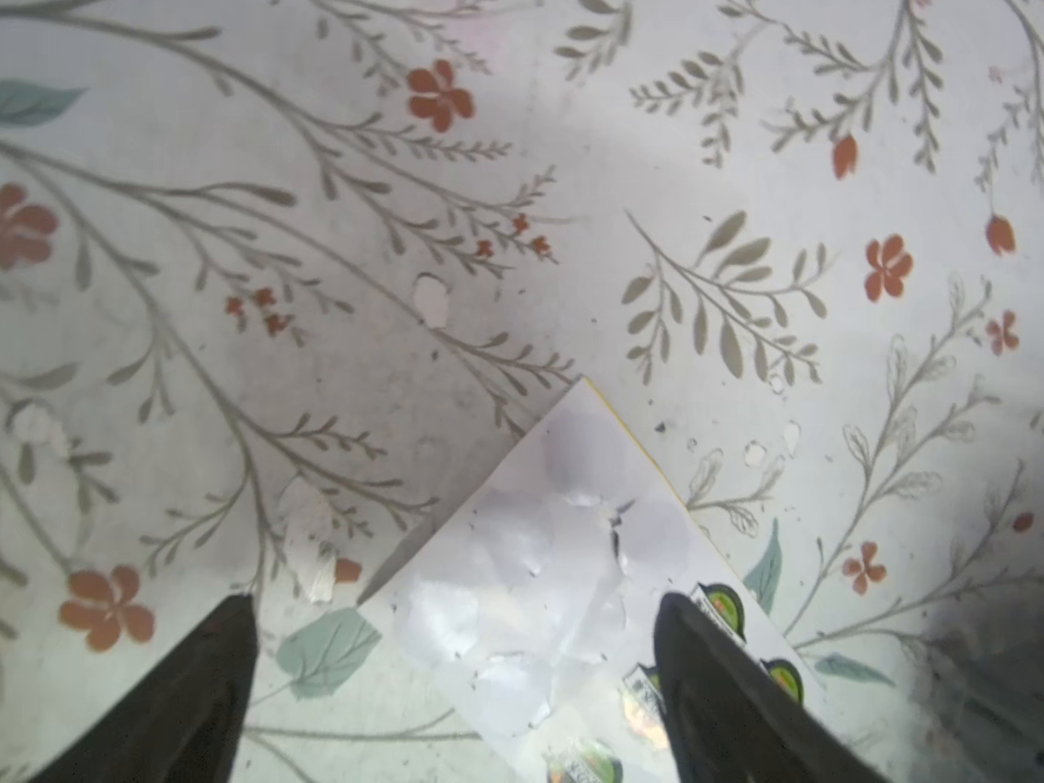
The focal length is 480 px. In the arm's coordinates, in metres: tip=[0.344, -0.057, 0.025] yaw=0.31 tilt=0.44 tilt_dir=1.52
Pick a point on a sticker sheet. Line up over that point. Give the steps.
Sticker sheet: at (522, 606)
Spot straight below the gripper: (453, 564)
Error right in the image ≈ 0.017 m
Error up in the image ≈ -0.012 m
Image right, in the arm's axes = (cos(yaw), sin(yaw)) = (cos(0.31), sin(0.31)) = (0.952, 0.305)
Image up, in the arm's axes = (-sin(yaw), cos(yaw)) = (-0.305, 0.952)
Move = error right × image right + error up × image up = 0.017 × (0.952, 0.305) + (-0.012) × (-0.305, 0.952) = (0.020, -0.006) m
Target = tip + move = (0.344, -0.057) + (0.020, -0.006) = (0.364, -0.063) m
Length of the move = √(0.020² + (-0.006)²) = 0.021 m
Already lined up (within 0.02 m)? 0.021 ≥ 0.02, so no
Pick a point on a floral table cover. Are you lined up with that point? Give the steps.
Floral table cover: at (252, 193)
Spot straight below the gripper: (453, 564)
Error right in the image ≈ -0.043 m
Error up in the image ≈ 0.079 m
Image right, in the arm's axes = (cos(yaw), sin(yaw)) = (cos(0.31), sin(0.31)) = (0.952, 0.305)
Image up, in the arm's axes = (-sin(yaw), cos(yaw)) = (-0.305, 0.952)
Move = error right × image right + error up × image up = -0.043 × (0.952, 0.305) + 0.079 × (-0.305, 0.952) = (-0.065, 0.062) m
Target = tip + move = (0.344, -0.057) + (-0.065, 0.062) = (0.279, 0.005) m
Length of the move = √((-0.065)² + 0.062²) = 0.090 m
Lined up (within 0.02 m)? 0.090 ≥ 0.02, so no
